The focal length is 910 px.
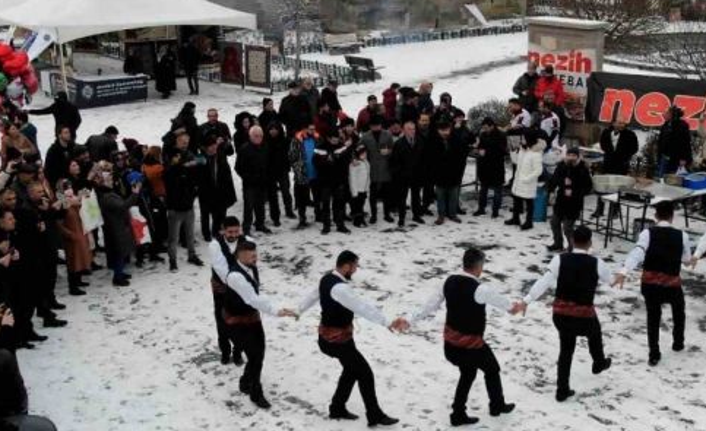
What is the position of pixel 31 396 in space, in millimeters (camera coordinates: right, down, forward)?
(-2948, 1662, 8437)

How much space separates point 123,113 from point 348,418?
1442cm

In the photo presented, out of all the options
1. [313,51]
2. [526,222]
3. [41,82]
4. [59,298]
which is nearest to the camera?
[59,298]

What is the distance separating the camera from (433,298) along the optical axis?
7.66m

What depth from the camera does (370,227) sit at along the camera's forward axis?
1301 centimetres

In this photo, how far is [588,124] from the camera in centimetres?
1585

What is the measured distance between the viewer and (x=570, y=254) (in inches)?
305

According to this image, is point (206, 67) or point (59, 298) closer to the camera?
point (59, 298)

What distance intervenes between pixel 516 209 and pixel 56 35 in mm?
12424

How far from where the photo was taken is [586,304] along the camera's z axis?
7.85 metres

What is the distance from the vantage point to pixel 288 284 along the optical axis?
11.0m

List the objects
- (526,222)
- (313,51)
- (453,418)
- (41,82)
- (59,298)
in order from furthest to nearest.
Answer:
(313,51), (41,82), (526,222), (59,298), (453,418)

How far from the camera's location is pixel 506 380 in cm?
856

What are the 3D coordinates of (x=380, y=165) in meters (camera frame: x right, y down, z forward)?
(0.39, -0.69, 12.73)

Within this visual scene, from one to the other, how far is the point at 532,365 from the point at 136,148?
591 centimetres

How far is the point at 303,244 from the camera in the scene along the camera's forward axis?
12357 mm

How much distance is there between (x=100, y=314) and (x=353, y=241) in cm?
362

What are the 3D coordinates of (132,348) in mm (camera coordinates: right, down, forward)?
(-2266, 1366, 9433)

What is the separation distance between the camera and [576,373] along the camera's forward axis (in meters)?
8.67

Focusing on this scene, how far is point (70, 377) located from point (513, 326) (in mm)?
4542

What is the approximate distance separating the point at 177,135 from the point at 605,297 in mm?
5452

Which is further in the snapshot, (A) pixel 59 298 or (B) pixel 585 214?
(B) pixel 585 214
